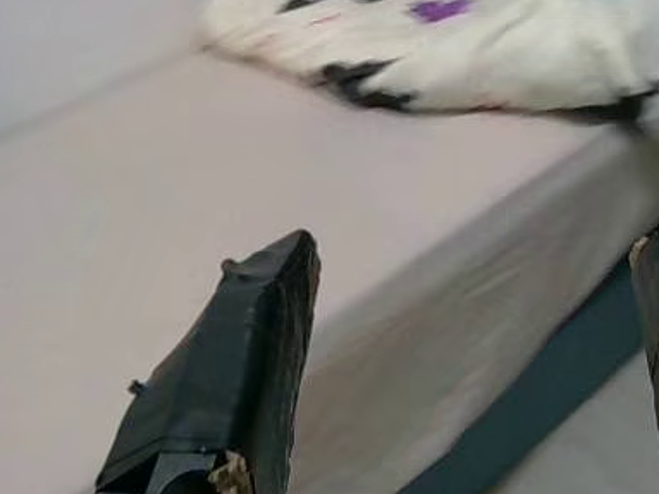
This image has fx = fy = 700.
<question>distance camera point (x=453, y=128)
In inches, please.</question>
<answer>about 33.3 in</answer>
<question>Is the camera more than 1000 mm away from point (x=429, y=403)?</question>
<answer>no</answer>
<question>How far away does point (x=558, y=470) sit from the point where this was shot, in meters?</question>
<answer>about 0.964 m</answer>
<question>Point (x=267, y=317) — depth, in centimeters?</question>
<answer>about 8.2 cm</answer>
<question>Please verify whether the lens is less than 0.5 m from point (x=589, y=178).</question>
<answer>no</answer>
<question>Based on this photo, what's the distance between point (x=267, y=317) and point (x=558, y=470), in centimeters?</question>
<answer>about 98.3 cm</answer>
